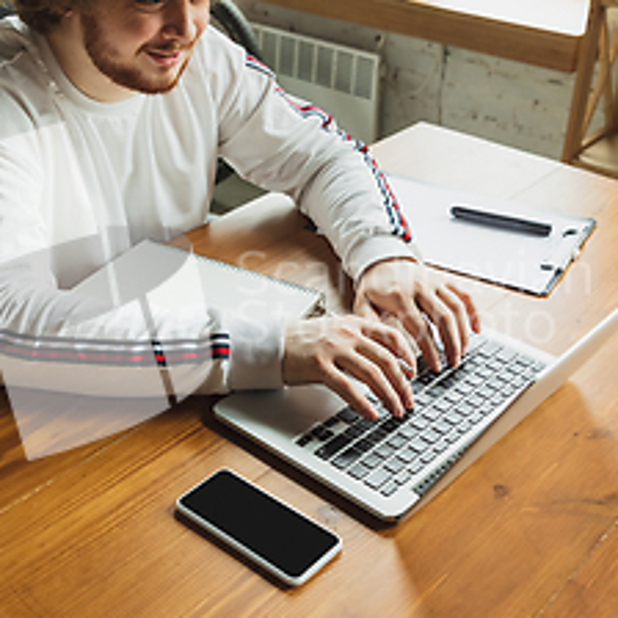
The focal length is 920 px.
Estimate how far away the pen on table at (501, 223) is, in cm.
128.0
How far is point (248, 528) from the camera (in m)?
0.788
